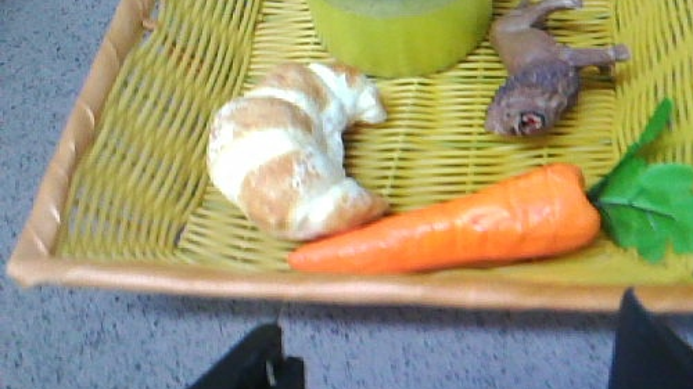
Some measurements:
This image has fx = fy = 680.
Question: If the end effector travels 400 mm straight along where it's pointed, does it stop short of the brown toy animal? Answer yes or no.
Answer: No.

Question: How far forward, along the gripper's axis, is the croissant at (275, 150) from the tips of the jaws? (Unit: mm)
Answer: 194

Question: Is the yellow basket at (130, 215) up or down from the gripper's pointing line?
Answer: down

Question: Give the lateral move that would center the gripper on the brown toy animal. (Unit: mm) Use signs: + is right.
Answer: +46

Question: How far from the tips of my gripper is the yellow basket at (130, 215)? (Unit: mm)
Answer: 243

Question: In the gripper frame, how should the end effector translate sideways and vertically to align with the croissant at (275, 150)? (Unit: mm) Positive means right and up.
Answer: -78, -23

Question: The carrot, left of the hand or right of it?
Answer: right

